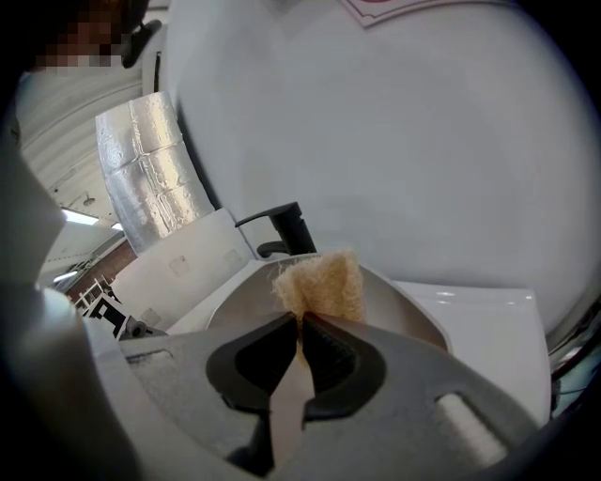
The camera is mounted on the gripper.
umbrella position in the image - Not in view
